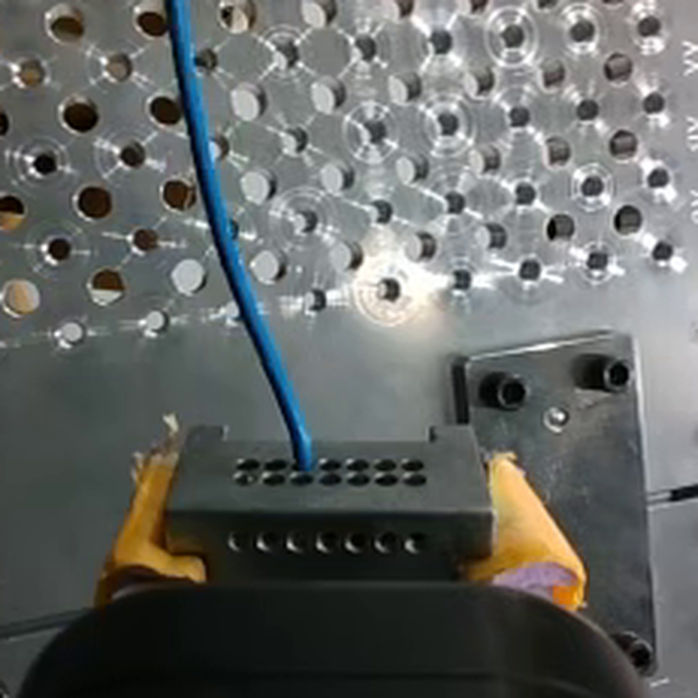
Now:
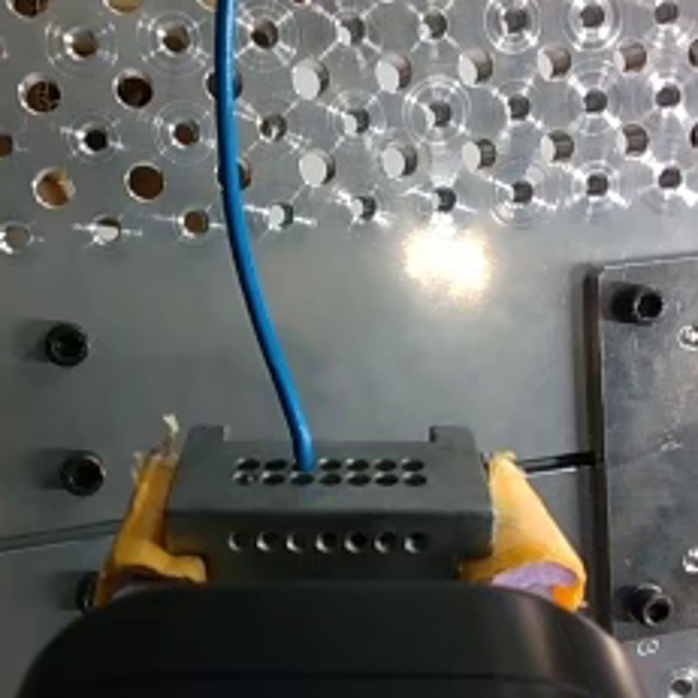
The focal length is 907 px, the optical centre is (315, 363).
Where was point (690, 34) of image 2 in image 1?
[542, 135]
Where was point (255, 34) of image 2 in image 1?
[122, 155]
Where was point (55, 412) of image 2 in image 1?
out of view
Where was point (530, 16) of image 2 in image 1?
[387, 127]
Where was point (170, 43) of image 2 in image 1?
[40, 166]
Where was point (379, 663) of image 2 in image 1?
on the gripper
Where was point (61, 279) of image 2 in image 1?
out of view
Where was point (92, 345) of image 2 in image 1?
out of view
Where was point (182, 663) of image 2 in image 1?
on the gripper
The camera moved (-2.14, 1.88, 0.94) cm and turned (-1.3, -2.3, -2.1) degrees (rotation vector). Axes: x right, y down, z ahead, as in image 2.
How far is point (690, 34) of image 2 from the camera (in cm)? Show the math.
In image 1: (542, 135)
Lens distortion: small
Without the rotation = (542, 135) rotated by (1.3, 2.3, 2.1) degrees = (591, 120)
Disparity in x = 591 − 690 = -99 px
Pixels from centre = 591 − 315 = 276 px
Depth = (focal length × move right − pixels from centre × move ahead) ÷ disparity = (907 × (-2.14) − 276 × 0.94) ÷ (-99) = (-1940.98 − 259.44) ÷ (-99) = -2200.42 ÷ (-99) = 22.2 cm
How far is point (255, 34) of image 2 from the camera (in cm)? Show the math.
In image 1: (122, 155)
Lens distortion: small
Without the rotation = (122, 155) rotated by (1.3, 2.3, 2.1) degrees = (167, 129)
Disparity in y = 129 − 34 = 95 px
Pixels from centre = 129 − 363 = -234 px
Depth = (focal length × move down − pixels from centre × move ahead) ÷ disparity = (907 × 1.88 − (-234) × 0.94) ÷ 95 = (1705.16 − (-219.96)) ÷ 95 = 1925.12 ÷ 95 = 20.3 cm
